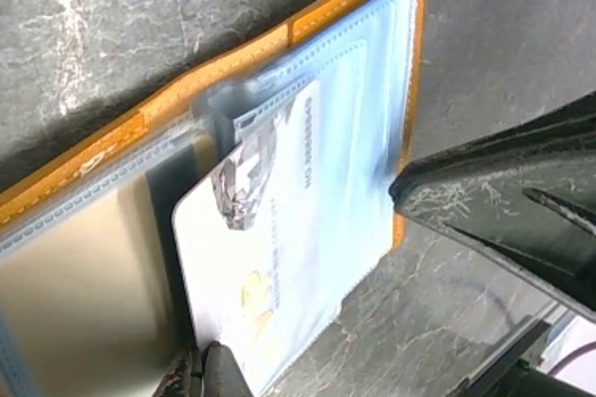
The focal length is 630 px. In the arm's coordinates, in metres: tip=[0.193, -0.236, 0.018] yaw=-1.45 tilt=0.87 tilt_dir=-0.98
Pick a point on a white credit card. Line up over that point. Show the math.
White credit card: pixel (245, 224)
Spot straight below the gripper: (165, 342)
Error right in the picture ≈ 0.014 m
Error up in the picture ≈ 0.033 m
Picture right, in the arm's axes = (cos(yaw), sin(yaw)) = (cos(-1.45), sin(-1.45)) = (0.121, -0.993)
Picture up, in the arm's axes = (-sin(yaw), cos(yaw)) = (0.993, 0.121)
Move = error right × picture right + error up × picture up = 0.014 × (0.121, -0.993) + 0.033 × (0.993, 0.121) = (0.034, -0.010) m
Goal = tip + move = (0.193, -0.236) + (0.034, -0.010) = (0.227, -0.246) m
Length of the move = √(0.034² + (-0.010)²) = 0.035 m
Already lined up (within 0.02 m)? 0.035 ≥ 0.02, so no
